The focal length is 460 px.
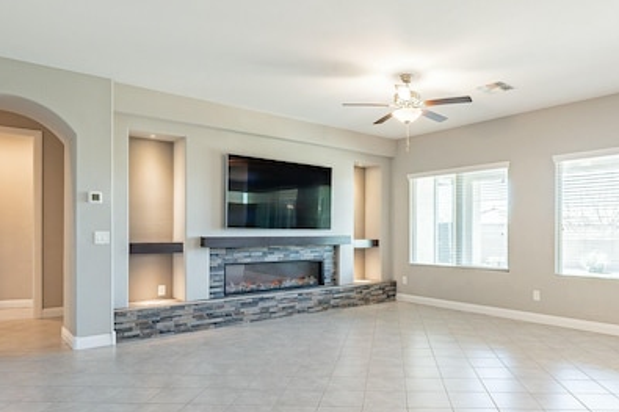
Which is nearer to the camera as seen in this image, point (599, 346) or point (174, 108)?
point (599, 346)

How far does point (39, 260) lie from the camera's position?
22.8ft

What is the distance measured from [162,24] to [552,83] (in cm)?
387

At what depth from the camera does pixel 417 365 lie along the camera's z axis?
13.1 ft

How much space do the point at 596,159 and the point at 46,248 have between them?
7490 mm

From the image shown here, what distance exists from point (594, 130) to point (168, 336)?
222 inches

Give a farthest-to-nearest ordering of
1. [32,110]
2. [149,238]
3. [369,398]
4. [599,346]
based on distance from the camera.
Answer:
[149,238] → [32,110] → [599,346] → [369,398]

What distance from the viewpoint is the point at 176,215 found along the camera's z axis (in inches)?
245

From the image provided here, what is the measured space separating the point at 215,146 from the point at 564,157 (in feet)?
14.9

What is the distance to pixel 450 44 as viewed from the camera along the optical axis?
3.85 m

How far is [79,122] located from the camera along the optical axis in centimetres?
511

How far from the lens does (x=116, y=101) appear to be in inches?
214

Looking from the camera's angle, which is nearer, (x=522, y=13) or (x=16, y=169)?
(x=522, y=13)

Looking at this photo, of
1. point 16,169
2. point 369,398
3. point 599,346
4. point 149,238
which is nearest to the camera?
point 369,398

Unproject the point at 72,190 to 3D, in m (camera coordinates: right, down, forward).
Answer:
(-2.41, -0.14, 5.15)

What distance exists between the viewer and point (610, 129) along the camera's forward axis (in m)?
5.05

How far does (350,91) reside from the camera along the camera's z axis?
5300 mm

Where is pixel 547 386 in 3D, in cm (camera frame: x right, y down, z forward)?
(188, 142, 330)

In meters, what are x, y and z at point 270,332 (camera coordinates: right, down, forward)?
(-0.44, 1.54, 5.53)

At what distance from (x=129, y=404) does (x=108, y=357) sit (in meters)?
1.44

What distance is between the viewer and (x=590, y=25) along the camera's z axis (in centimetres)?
336

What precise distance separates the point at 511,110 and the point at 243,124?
3598 millimetres

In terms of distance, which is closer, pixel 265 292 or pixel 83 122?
pixel 83 122
